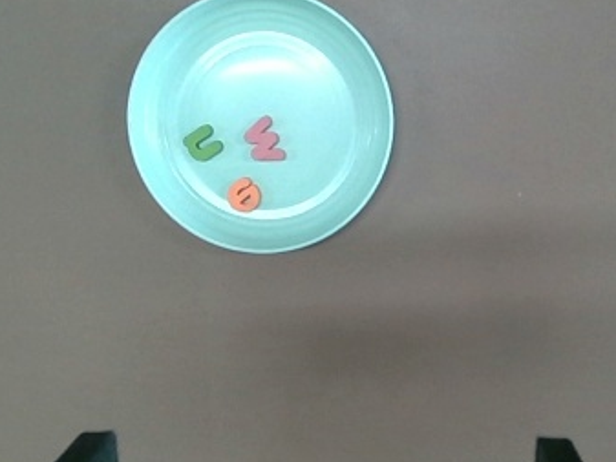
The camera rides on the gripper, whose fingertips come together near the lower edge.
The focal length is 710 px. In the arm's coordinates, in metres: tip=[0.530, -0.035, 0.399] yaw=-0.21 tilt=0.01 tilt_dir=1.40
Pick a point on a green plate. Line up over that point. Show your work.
Green plate: at (340, 63)
Spot straight below the gripper: (361, 216)
Error right in the image: about -0.013 m
Error up in the image: about 0.120 m
Image right, in the arm's axes = (cos(yaw), sin(yaw)) = (cos(-0.21), sin(-0.21)) = (0.978, -0.208)
Image up, in the arm's axes = (-sin(yaw), cos(yaw)) = (0.208, 0.978)
Move = error right * image right + error up * image up = -0.013 * (0.978, -0.208) + 0.120 * (0.208, 0.978) = (0.012, 0.120) m
Goal = tip + move = (0.530, -0.035) + (0.012, 0.120) = (0.542, 0.085) m
Length of the move = sqrt(0.012^2 + 0.120^2) = 0.121 m
Already lined up (within 0.02 m)? 0.121 >= 0.02, so no
